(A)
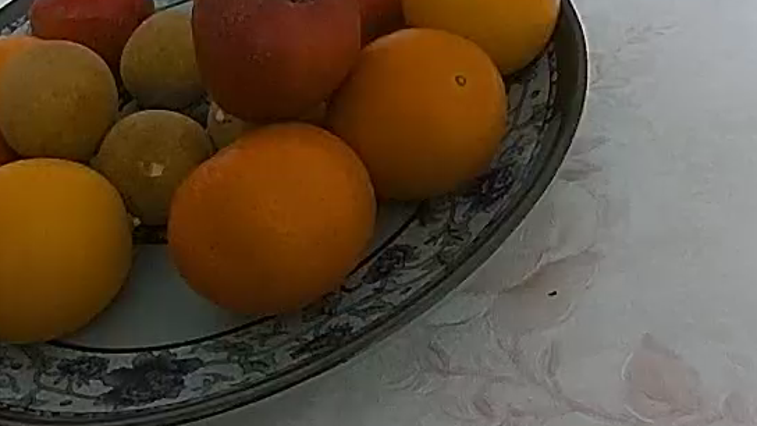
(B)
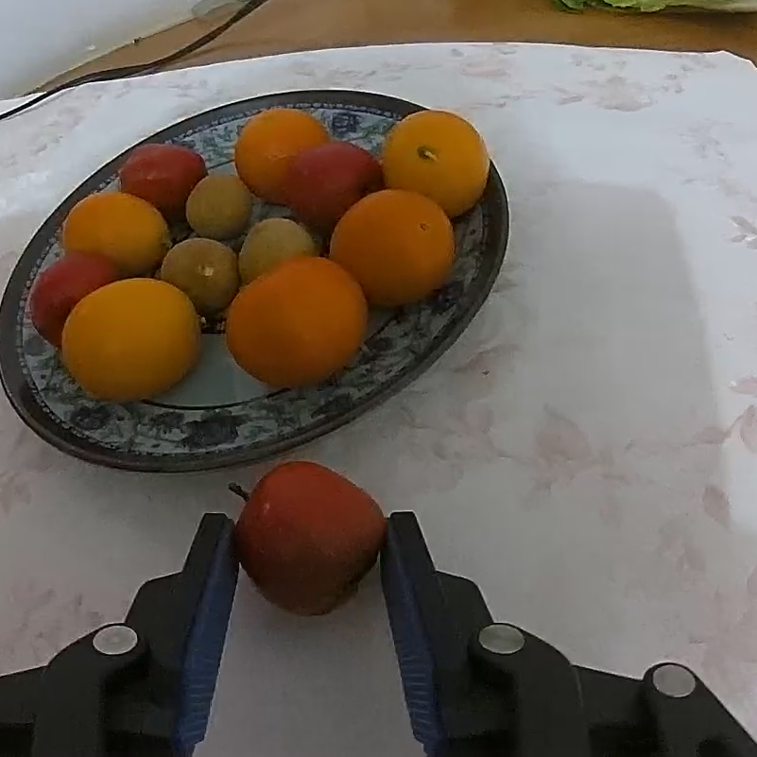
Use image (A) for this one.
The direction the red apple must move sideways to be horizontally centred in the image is right.
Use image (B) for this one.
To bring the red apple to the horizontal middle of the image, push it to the right.
